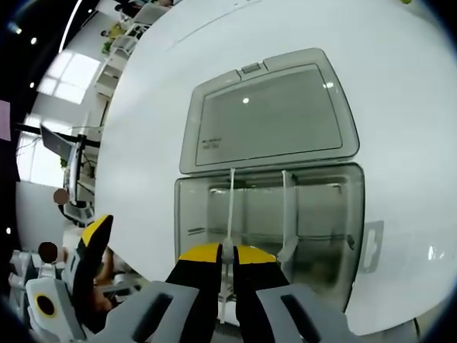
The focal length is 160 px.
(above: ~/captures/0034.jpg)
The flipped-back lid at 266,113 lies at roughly 0.14 m from the camera.
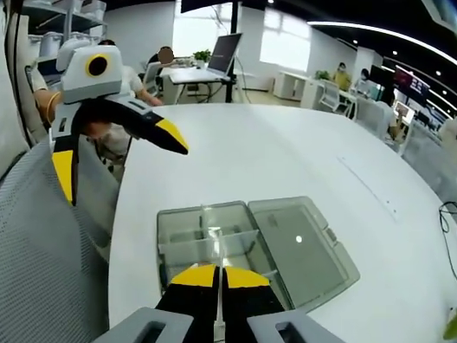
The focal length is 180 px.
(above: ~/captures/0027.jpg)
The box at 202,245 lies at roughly 0.19 m from the camera.
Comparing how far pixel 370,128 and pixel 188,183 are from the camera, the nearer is pixel 188,183.
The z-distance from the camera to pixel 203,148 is 0.44 m.
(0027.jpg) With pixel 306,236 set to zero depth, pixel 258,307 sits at -0.17 m.
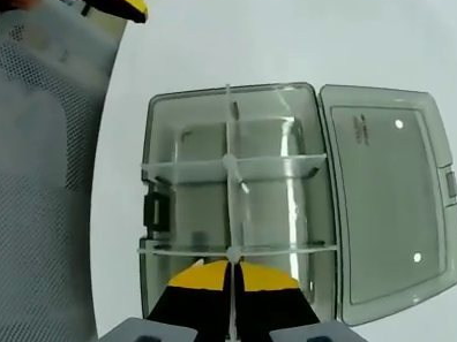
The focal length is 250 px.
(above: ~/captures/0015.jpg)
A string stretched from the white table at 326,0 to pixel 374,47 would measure 0.09 m.
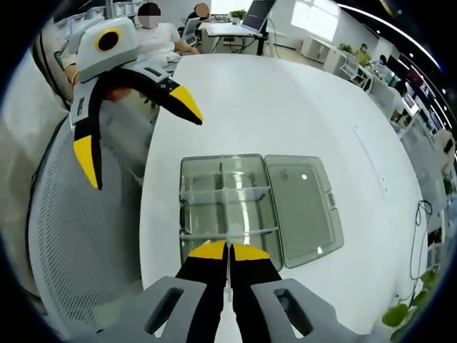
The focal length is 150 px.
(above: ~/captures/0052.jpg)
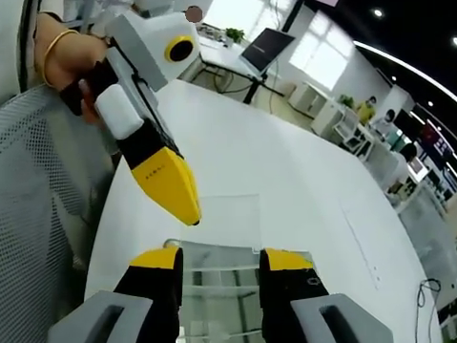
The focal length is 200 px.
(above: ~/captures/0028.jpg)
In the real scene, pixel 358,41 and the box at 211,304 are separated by 6.18 m, point to point.
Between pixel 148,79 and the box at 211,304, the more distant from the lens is the box at 211,304.
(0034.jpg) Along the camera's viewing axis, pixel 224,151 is 0.15 m out.
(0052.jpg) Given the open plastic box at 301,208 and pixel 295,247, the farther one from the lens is the open plastic box at 301,208.
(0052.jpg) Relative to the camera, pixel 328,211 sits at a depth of 0.20 m.
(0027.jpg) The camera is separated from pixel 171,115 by 0.62 m.
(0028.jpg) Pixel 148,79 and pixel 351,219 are 0.60 m apart.
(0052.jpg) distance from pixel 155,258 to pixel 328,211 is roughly 0.28 m
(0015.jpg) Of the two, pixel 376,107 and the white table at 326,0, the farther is the white table at 326,0.
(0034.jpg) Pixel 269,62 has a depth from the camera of 0.14 m.
